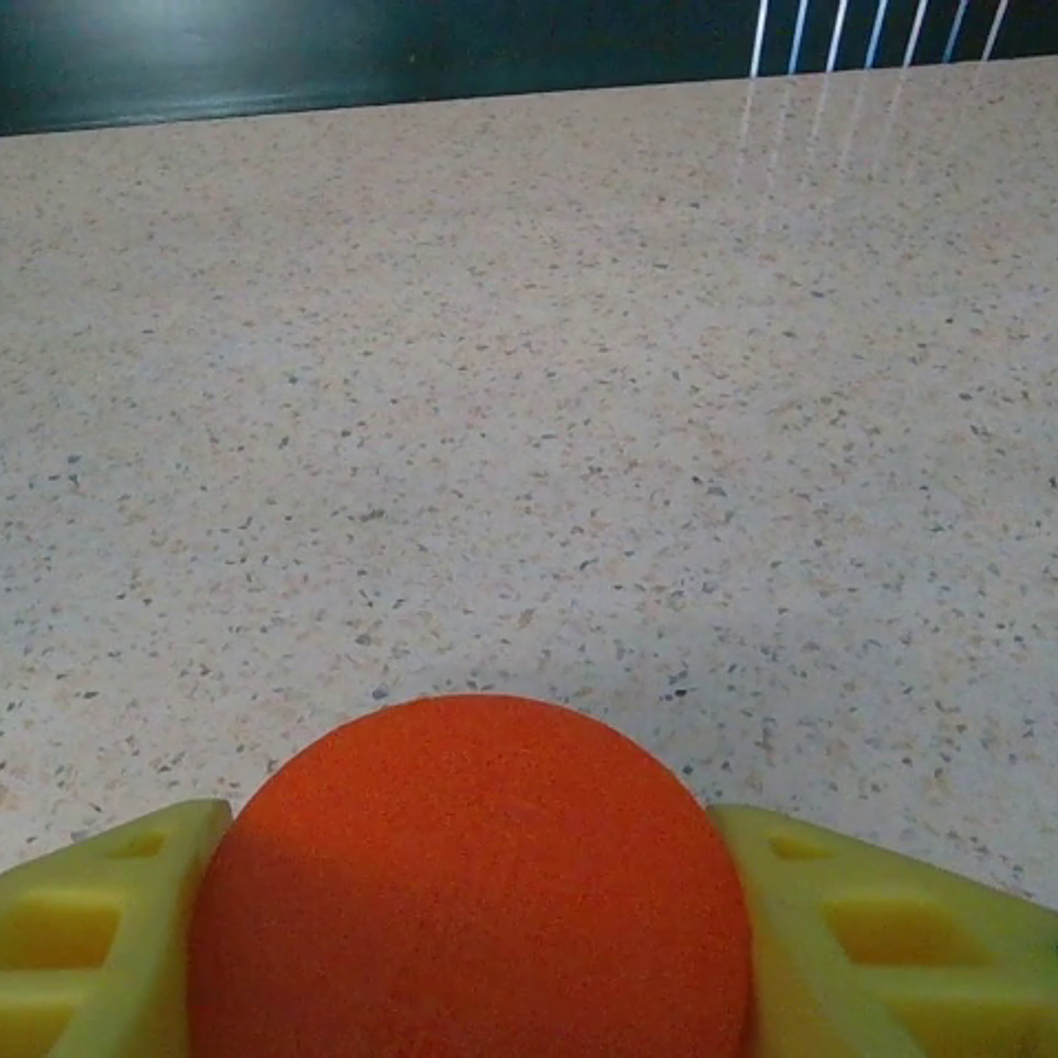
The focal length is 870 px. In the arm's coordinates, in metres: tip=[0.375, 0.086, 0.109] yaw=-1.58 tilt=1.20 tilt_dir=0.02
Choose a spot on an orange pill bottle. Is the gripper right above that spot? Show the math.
Orange pill bottle: at (470, 884)
Spot straight below the gripper: (474, 858)
Offset right in the picture ≈ 0.000 m
Offset up in the picture ≈ -0.009 m
Picture right, in the arm's axes = (cos(yaw), sin(yaw)) = (cos(-1.58), sin(-1.58)) = (-0.009, -1.000)
Picture up, in the arm's axes = (-sin(yaw), cos(yaw)) = (1.000, -0.009)
Move = offset right * picture right + offset up * picture up = 0.000 * (-0.009, -1.000) + (-0.009) * (1.000, -0.009) = (-0.009, 0.000) m
Target = tip + move = (0.375, 0.086) + (-0.009, 0.000) = (0.366, 0.086) m
Distance to move = sqrt((-0.009)^2 + 0.000^2) = 0.009 m
Lined up (within 0.02 m)? 0.009 < 0.02, so yes
